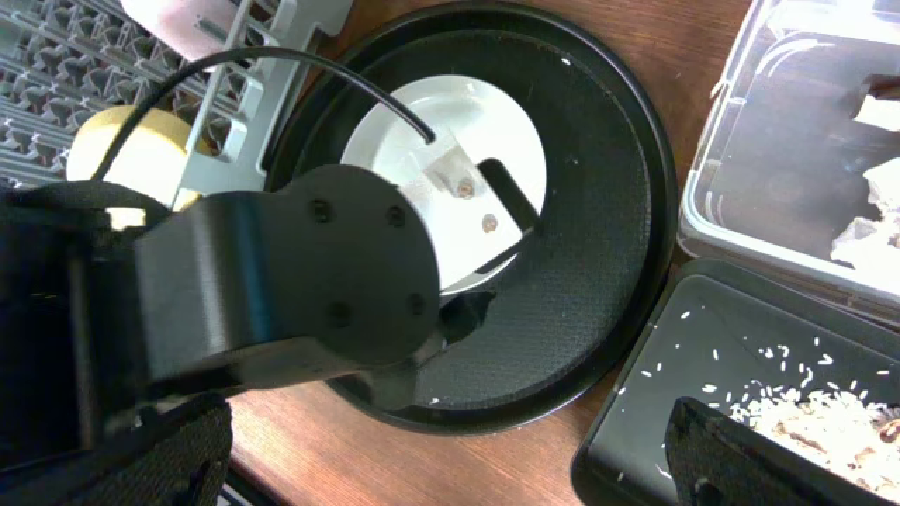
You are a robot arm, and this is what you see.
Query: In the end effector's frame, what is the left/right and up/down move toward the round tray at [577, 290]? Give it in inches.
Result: right 4.0 inches, down 4.1 inches
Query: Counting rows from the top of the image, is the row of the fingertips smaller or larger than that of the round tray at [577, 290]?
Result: larger
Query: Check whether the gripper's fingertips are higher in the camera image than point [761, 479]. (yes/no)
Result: yes
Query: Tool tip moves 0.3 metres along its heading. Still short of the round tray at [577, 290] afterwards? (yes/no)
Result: no
